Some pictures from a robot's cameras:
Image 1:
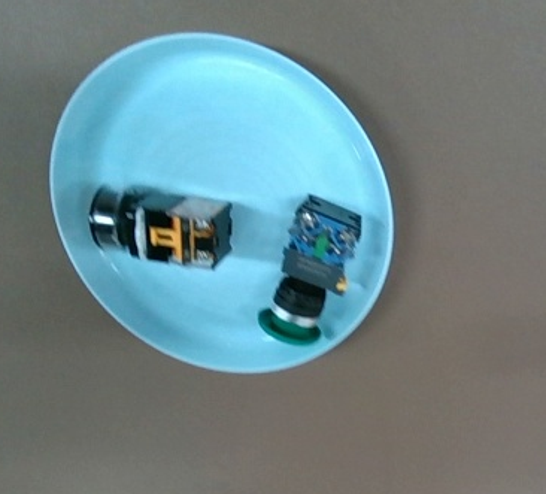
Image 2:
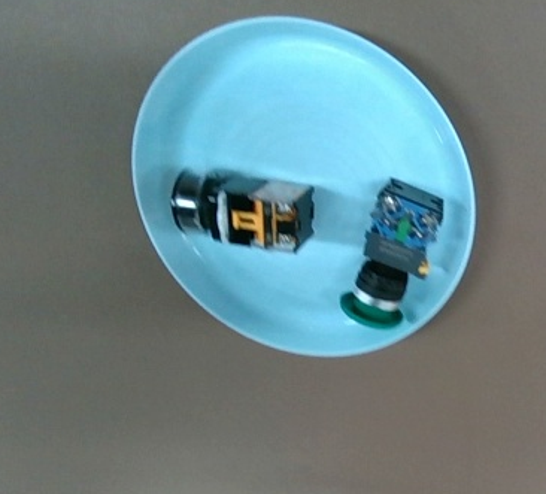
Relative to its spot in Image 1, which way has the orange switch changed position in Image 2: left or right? right
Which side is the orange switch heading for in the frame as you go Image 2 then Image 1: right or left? left
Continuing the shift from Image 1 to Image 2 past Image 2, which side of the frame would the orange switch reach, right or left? right
